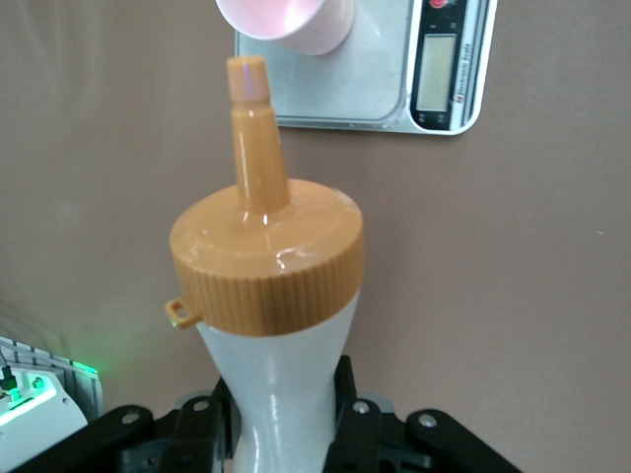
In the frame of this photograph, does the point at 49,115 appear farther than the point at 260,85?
Yes

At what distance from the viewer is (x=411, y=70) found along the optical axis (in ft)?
0.956

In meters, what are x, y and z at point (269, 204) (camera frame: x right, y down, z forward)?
(-0.012, -0.008, 0.095)

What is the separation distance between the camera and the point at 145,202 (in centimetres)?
43.5

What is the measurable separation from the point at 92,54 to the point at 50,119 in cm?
10.3

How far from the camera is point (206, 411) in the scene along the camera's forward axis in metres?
0.114

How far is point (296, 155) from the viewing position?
36.2cm

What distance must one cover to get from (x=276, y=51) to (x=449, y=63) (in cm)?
13.6

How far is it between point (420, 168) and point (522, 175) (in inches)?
3.13

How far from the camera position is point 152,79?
15.61 inches

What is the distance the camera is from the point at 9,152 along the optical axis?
49.2 cm

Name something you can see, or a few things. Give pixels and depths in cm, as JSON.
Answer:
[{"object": "sauce bottle", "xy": [271, 325], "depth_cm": 8.9}]

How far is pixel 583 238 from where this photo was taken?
297mm

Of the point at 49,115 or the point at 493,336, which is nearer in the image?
the point at 493,336

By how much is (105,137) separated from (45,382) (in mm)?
368

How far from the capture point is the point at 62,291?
518 mm

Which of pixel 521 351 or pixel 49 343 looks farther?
pixel 49 343

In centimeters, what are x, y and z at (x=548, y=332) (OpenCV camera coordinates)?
(19.6, 8.0, 32.1)
